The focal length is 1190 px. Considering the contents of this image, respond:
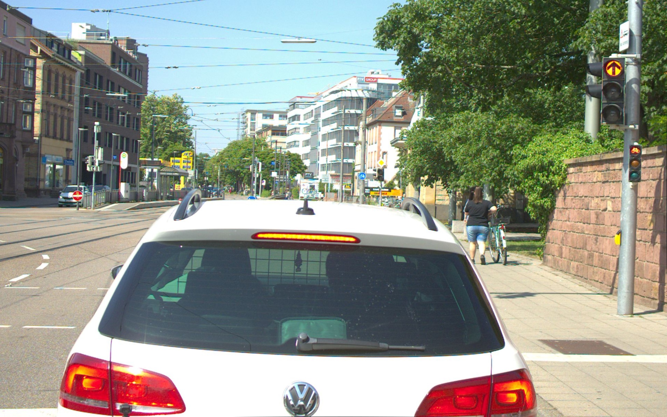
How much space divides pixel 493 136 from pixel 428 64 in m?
10.9

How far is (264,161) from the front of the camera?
69.4 metres

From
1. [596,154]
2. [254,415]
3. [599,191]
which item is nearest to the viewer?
[254,415]

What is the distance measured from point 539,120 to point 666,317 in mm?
24088

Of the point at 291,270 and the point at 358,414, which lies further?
the point at 291,270

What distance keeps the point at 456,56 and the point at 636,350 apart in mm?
17098

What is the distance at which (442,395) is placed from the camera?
3.66 m

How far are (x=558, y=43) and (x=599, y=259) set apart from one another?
1001 cm

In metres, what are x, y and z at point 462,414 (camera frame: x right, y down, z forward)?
(0.40, 0.63, 3.60)

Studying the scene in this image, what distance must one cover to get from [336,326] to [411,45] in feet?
78.9

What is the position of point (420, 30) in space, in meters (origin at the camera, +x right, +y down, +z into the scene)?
(2.06, -4.01, 27.61)

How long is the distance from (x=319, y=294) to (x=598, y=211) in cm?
1642

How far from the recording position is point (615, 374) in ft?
31.7

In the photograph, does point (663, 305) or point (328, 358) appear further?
point (663, 305)

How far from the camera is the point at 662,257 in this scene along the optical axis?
15796 millimetres

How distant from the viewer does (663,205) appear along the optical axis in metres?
15.8

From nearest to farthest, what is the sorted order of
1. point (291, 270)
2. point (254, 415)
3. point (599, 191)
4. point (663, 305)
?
point (254, 415) < point (291, 270) < point (663, 305) < point (599, 191)

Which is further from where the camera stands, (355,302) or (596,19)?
(596,19)

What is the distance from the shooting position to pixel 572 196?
21.6 meters

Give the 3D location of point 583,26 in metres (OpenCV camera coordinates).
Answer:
(5.53, -3.86, 26.05)

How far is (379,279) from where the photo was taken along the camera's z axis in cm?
382

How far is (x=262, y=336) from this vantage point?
380cm

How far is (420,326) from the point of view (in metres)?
3.82
